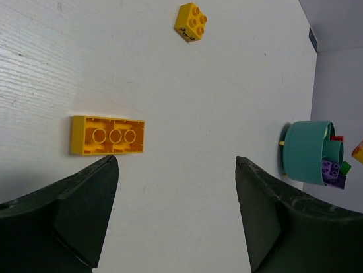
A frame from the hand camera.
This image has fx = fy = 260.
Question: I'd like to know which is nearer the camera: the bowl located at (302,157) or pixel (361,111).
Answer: The nearer one is the bowl located at (302,157).

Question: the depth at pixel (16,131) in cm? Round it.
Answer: Around 19 cm.

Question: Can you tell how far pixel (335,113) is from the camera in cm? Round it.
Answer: I'd estimate 81 cm.

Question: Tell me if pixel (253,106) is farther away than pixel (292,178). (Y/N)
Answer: N

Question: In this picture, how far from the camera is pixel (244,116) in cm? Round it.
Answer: I'd estimate 46 cm.

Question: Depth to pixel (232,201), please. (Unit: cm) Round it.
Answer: Somewhere near 45 cm.

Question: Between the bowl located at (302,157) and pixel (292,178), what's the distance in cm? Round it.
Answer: I'd say 7 cm.

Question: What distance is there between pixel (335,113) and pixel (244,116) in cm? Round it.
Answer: My estimate is 52 cm.

